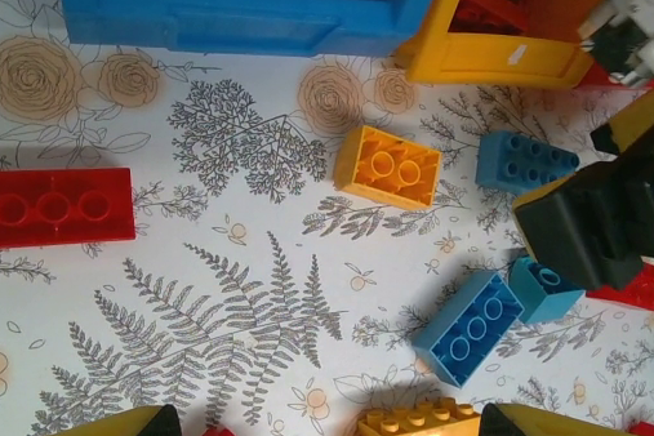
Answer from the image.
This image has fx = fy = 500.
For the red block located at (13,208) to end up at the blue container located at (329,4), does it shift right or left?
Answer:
right
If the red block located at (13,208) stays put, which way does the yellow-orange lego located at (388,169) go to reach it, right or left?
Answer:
left
